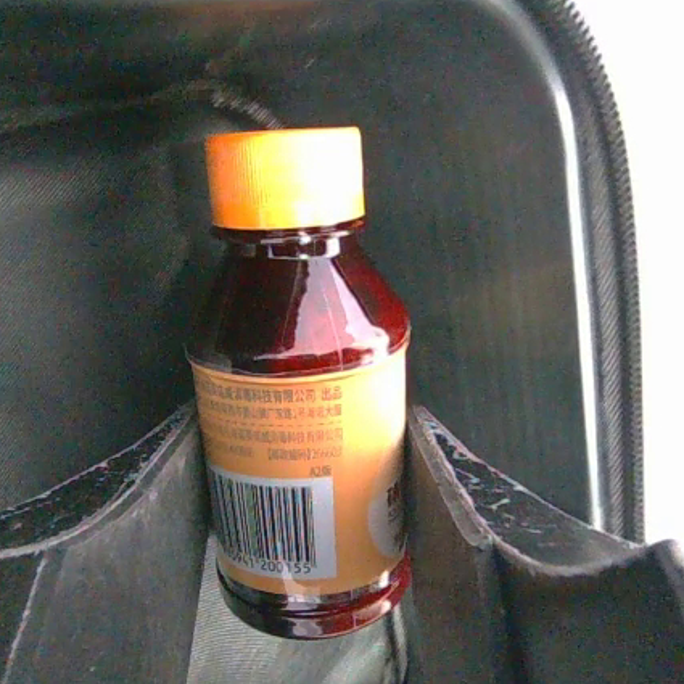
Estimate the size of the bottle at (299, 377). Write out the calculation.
Actual size ≈ 9.3 cm
Opposite edges: (299, 131), (299, 638)
Apparent size = 638 − 131 = 507 px
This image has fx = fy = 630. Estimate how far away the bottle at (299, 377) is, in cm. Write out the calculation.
Depth = focal length × actual size / apparent size = 630 × 9.3 / 507 = 11.6 cm
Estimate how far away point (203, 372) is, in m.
0.11
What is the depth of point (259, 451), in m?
0.11
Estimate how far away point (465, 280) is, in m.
0.14
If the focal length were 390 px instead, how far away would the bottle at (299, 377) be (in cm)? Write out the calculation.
Depth = focal length × actual size / apparent size = 390 × 9.3 / 507 = 7.2 cm
